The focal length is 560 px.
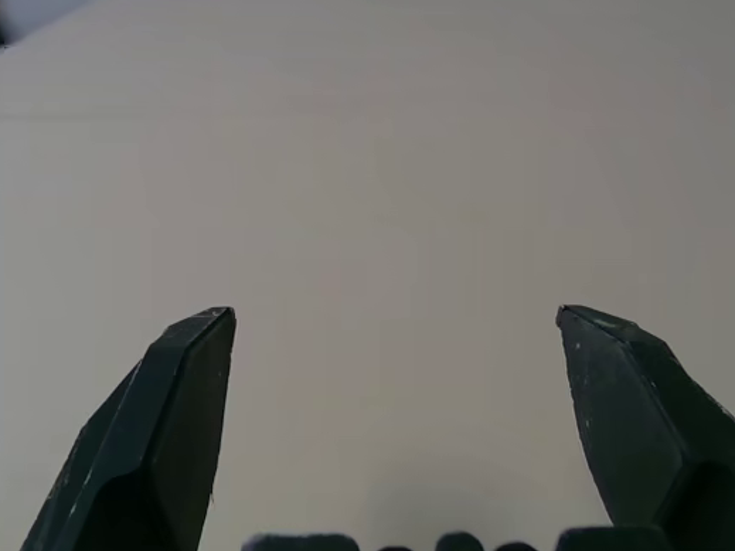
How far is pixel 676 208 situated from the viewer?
0.270 m

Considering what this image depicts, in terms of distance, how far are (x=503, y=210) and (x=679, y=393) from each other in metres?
0.217

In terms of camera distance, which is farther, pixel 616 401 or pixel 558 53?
pixel 558 53

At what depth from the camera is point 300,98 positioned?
473mm

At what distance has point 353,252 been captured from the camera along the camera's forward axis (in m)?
0.292

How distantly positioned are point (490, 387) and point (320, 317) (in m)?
0.086

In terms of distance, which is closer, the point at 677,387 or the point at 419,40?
the point at 677,387

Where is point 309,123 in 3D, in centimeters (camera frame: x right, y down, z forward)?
(-4.4, -11.5, 42.8)

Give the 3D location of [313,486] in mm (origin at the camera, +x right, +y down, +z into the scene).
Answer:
(-19, 74, 193)

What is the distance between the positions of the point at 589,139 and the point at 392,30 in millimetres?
303

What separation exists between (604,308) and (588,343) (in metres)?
0.134

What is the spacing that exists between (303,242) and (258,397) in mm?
104

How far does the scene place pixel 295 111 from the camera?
17.84 inches

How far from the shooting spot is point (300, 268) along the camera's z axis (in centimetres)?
29.0

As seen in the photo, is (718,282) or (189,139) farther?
(189,139)

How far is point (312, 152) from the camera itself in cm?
39.0

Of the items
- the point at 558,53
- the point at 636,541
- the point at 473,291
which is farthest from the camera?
the point at 558,53

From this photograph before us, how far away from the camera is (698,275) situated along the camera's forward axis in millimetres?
233

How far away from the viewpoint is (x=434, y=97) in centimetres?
42.4

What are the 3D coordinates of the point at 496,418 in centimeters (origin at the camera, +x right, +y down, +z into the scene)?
(4.6, 5.2, 20.0)

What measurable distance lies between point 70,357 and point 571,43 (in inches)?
16.72

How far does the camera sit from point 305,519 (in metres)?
0.185

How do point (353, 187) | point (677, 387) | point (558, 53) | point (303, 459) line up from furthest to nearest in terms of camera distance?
point (558, 53) > point (353, 187) > point (303, 459) > point (677, 387)
